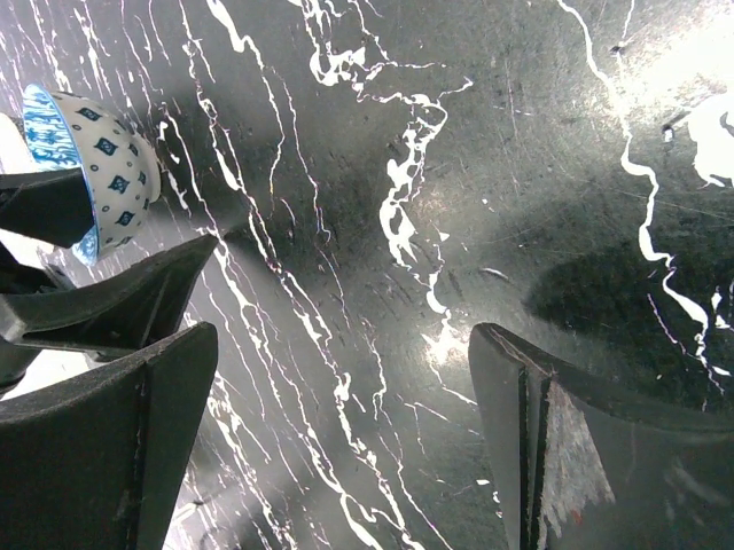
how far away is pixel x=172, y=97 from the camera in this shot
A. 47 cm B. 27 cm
B

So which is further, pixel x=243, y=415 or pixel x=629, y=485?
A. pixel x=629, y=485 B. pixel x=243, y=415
B

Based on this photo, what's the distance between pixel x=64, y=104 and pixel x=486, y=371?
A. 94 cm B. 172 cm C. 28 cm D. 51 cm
C

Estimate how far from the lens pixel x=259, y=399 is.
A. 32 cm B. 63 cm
A

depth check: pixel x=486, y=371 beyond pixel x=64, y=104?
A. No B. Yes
A

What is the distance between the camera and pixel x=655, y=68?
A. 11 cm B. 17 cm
A

